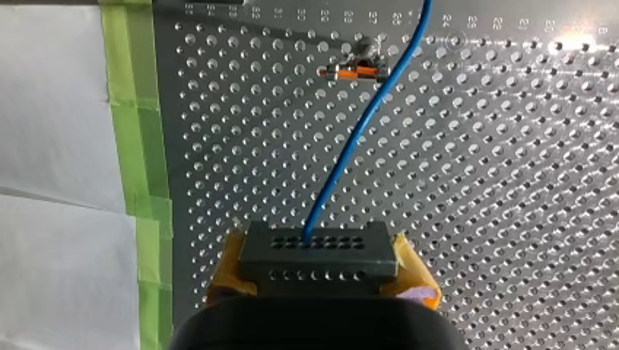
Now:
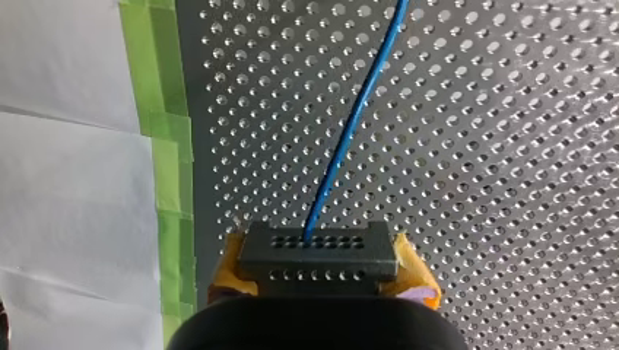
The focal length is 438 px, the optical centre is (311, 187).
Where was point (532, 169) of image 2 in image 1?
[470, 246]
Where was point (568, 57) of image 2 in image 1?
[490, 154]
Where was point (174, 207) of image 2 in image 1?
[154, 278]
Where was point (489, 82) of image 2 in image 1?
[427, 173]
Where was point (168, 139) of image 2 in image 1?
[151, 218]
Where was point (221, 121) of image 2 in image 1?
[198, 203]
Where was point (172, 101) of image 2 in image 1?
[156, 186]
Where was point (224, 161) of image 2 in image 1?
[200, 237]
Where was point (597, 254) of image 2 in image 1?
[535, 321]
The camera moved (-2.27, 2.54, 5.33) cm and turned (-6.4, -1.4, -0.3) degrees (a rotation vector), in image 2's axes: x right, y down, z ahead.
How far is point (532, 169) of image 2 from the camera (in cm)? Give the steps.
Same point in image 1: (470, 246)
Lens distortion: small
Without the rotation = (470, 246) rotated by (6.4, 1.4, 0.3) degrees = (481, 198)
Parallax in x = 481 − 532 = -51 px
Pixels from centre = 481 − 311 = 170 px
Depth = (focal length × move right − pixels from centre × move ahead) / parallax = (438 × (-2.27) − 170 × 5.33) / (-51) = (-994.26 − 906.1) / (-51) = -1900.36 / (-51) = 37.3 cm
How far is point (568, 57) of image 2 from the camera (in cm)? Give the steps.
Same point in image 1: (490, 154)
Lens distortion: small
Without the rotation = (490, 154) rotated by (6.4, 1.4, 0.3) degrees = (506, 105)
Parallax in x = 506 − 568 = -62 px
Pixels from centre = 506 − 311 = 195 px
Depth = (focal length × move right − pixels from centre × move ahead) / parallax = (438 × (-2.27) − 195 × 5.33) / (-62) = (-994.26 − 1039.35) / (-62) = -2033.61 / (-62) = 32.8 cm
